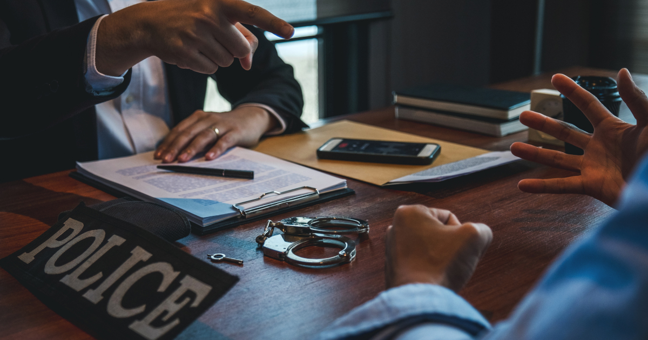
Prompt: In this picture, how far from the camera is the clipboard? Roughly is fine.
Response: 716 millimeters

Prompt: How far from the camera would you say the black book cover @ (469, 95) is? Roughly is fine.
Response: 1093 millimeters

Prompt: What's the depth to the smartphone? Roughly is fine.
Response: 893 millimeters

Prompt: Determine the distance from the smartphone @ (378, 151) to the clipboard @ (243, 213). Roughly is fine.
Response: 239 millimeters

